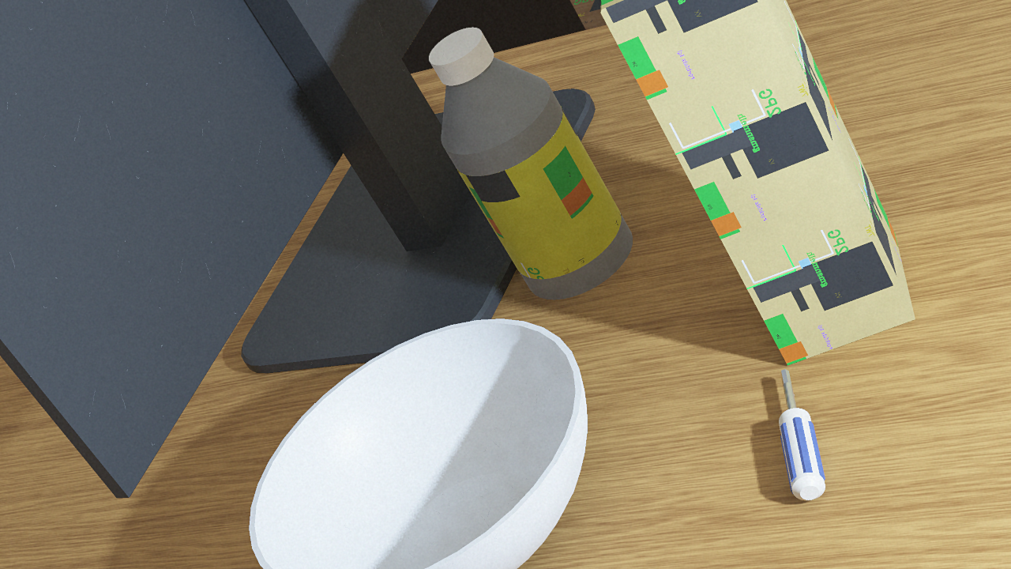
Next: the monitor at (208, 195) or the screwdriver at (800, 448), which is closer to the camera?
the screwdriver
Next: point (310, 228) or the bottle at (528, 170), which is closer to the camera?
the bottle at (528, 170)
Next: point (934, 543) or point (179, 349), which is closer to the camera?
point (934, 543)
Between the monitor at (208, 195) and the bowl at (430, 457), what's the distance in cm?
17.5 centimetres
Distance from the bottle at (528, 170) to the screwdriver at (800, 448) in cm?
22.7 centimetres
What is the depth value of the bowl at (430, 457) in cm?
99.4 centimetres
